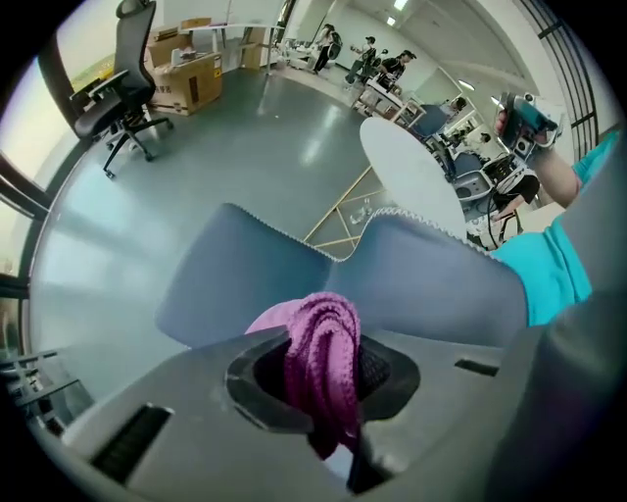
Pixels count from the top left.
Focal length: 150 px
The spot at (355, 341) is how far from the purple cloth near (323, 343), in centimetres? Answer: 1.9 cm
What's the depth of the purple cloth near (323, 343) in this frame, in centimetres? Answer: 8.0 cm
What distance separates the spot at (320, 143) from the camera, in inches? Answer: 48.9 in
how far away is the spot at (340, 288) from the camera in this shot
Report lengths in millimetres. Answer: 376 mm
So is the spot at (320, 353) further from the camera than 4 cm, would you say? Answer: yes
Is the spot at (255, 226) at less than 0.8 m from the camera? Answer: yes
